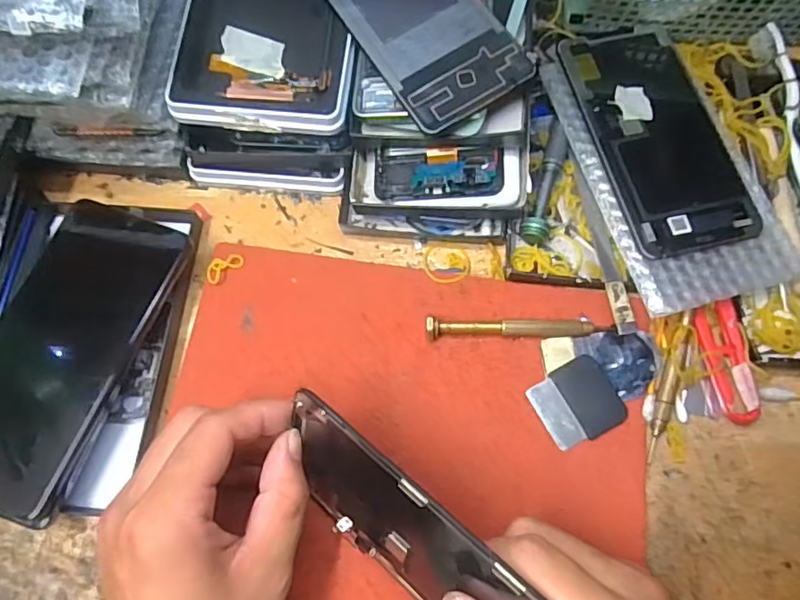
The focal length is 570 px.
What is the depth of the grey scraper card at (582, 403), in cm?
30.0
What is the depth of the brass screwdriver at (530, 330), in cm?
31.1
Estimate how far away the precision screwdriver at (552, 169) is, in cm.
33.4
